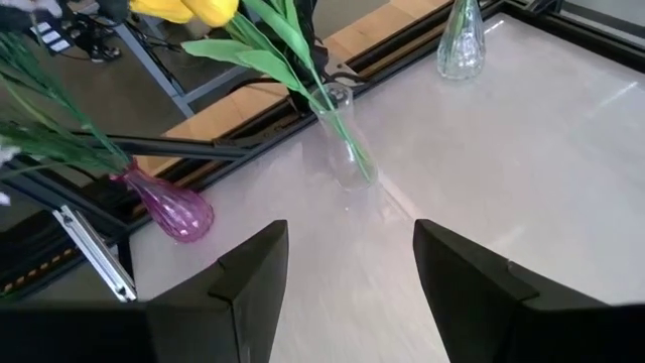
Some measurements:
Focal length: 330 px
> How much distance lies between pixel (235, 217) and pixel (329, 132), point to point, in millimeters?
I'd say 195 millimeters.
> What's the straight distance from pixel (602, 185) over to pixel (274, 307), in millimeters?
Close to 420 millimeters.
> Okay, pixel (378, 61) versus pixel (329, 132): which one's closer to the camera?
Pixel (329, 132) is nearer the lens.
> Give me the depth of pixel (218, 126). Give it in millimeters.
About 585 millimeters.
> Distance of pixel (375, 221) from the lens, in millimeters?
Its depth is about 408 millimeters.
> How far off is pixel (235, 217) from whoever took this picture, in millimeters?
About 471 millimeters.
